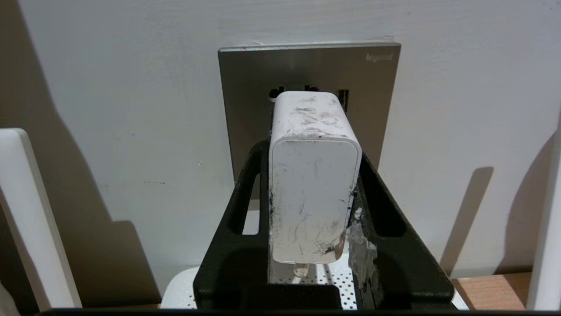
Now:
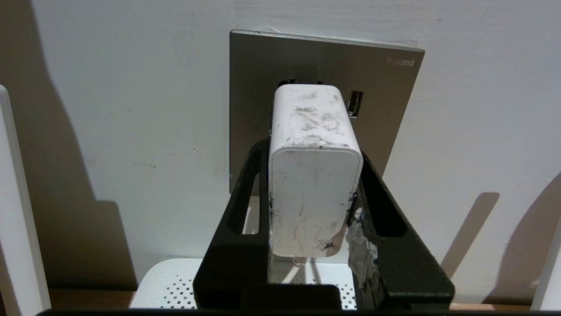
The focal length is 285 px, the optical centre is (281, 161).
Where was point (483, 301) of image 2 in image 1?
[494, 272]
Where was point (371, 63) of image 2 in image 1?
[352, 62]
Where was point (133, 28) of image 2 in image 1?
[128, 59]
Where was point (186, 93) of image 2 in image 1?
[184, 111]
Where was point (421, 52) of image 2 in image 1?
[398, 45]
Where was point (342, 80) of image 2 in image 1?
[328, 82]
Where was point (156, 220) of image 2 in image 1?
[171, 233]
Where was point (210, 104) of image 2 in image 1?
[208, 119]
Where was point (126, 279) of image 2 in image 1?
[149, 293]
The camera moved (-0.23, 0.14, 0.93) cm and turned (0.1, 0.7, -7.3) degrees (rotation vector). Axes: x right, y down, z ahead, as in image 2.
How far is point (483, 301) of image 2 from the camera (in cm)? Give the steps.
In image 1: (494, 272)
Lens distortion: small
Without the rotation = (494, 272) rotated by (-0.1, -0.7, 7.3) degrees = (473, 297)
Disparity in x = 473 - 483 = -10 px
Pixels from centre = 473 - 281 = 192 px
Depth = (focal length × move right - pixels from centre × move ahead) / disparity = (285 × (-0.23) - 192 × 0.93) / (-10) = (-65.55 - 178.56) / (-10) = -244.11 / (-10) = 24.4 cm
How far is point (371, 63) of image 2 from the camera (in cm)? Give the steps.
In image 1: (352, 62)
Lens distortion: small
Without the rotation = (352, 62) rotated by (-0.1, -0.7, 7.3) degrees = (360, 72)
Disparity in x = 360 - 371 = -11 px
Pixels from centre = 360 - 281 = 79 px
Depth = (focal length × move right - pixels from centre × move ahead) / disparity = (285 × (-0.23) - 79 × 0.93) / (-11) = (-65.55 - 73.47) / (-11) = -139.02 / (-11) = 12.6 cm
